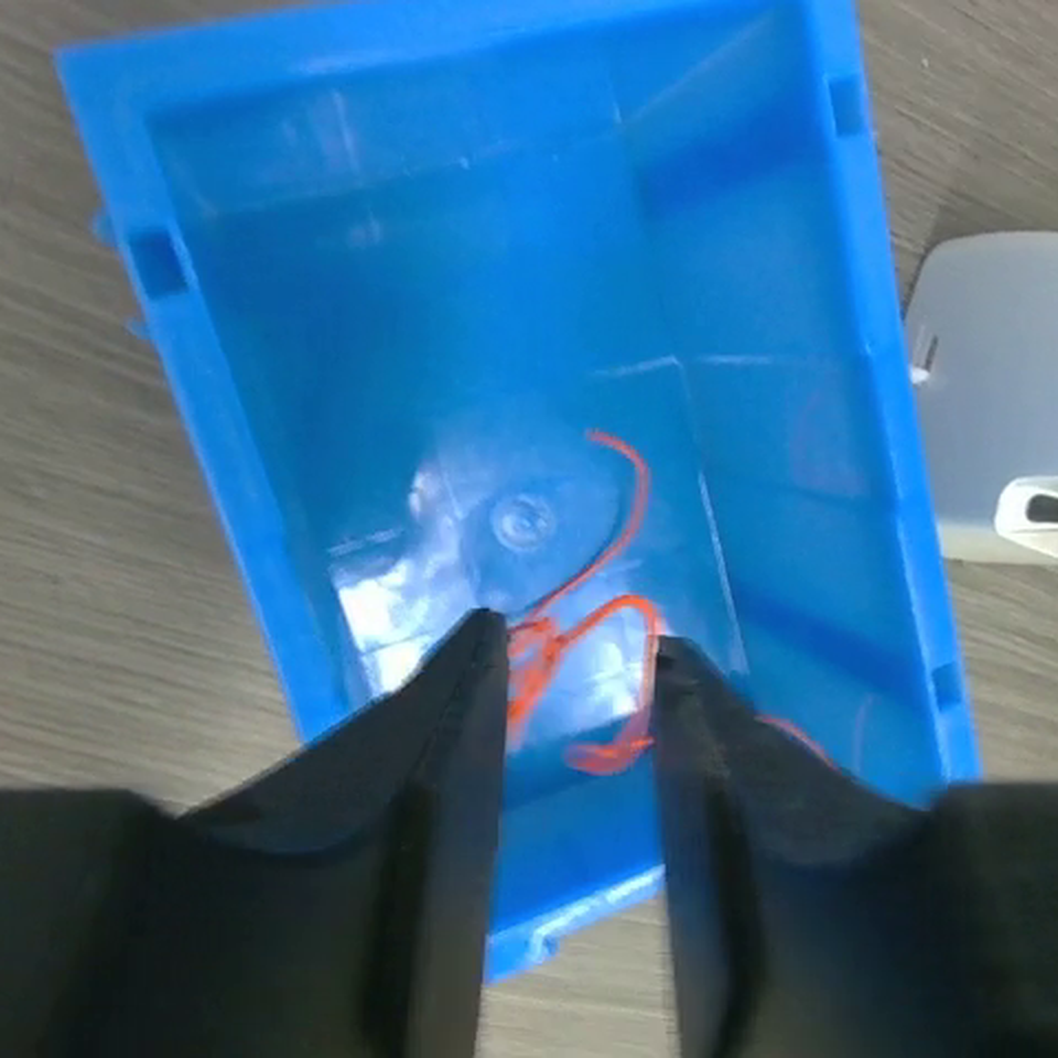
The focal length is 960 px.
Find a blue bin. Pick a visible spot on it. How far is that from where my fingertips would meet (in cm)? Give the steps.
Where the fingertips would meet: at (574, 648), depth ~ 14.9 cm
Blue bin: at (494, 230), depth ~ 28.7 cm
Forward = object depth - fingertip depth = 28.7 - 14.9 = 13.8 cm
Right of the fingertips ~ -2.7 cm
Down from the fingertips ~ -10.9 cm
Straight-line distance = sqrt(forward**2 + right**2 + down**2) = sqrt(13.8**2 + (-2.7)**2 + (-10.9)**2) = 17.8 cm
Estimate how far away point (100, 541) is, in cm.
27.2
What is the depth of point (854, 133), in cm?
20.1
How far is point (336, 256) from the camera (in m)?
0.275
